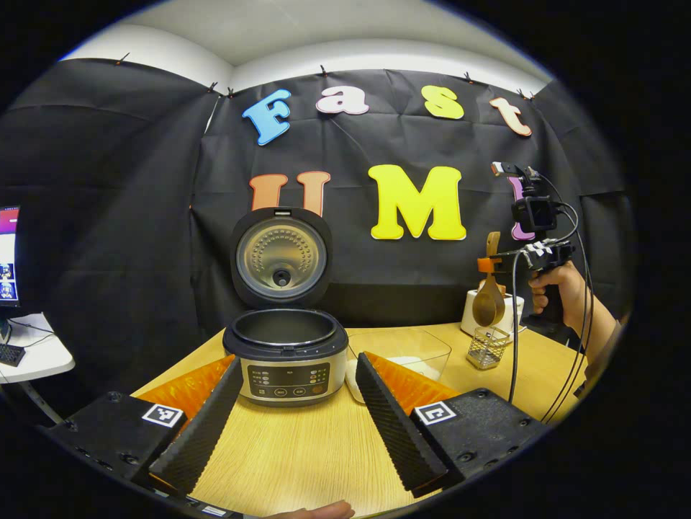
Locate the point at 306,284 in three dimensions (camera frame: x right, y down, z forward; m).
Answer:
(-0.083, 0.061, 0.486)

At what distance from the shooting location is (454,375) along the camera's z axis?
15.92 inches

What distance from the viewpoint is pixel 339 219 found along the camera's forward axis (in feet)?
2.539

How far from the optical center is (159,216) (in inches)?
25.64

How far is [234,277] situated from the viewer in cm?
43.8

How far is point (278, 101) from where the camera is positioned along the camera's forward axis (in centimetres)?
78.5

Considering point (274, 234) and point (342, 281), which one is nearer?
point (274, 234)

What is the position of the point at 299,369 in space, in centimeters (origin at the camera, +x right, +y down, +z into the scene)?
(-5.7, 17.3, 27.7)

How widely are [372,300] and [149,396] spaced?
0.752 metres

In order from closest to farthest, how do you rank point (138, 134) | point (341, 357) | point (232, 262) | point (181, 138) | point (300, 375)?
point (300, 375) < point (341, 357) < point (232, 262) < point (138, 134) < point (181, 138)

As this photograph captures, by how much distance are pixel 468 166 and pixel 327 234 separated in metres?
0.633

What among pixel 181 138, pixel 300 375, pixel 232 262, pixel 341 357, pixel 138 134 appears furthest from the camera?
pixel 181 138

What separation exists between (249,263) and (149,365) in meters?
0.739

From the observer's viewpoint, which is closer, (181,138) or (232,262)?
(232,262)

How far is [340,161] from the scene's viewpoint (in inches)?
30.44

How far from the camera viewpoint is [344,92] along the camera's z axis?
74.0 centimetres

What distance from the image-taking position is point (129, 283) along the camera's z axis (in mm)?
536

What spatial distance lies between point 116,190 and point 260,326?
0.786 metres

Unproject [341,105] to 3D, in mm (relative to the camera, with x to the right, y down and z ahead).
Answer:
(22, -723, 748)

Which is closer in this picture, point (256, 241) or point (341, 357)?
point (341, 357)

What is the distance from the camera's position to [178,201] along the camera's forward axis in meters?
0.723

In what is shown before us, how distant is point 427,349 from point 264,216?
54.8 cm

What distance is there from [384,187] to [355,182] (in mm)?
104
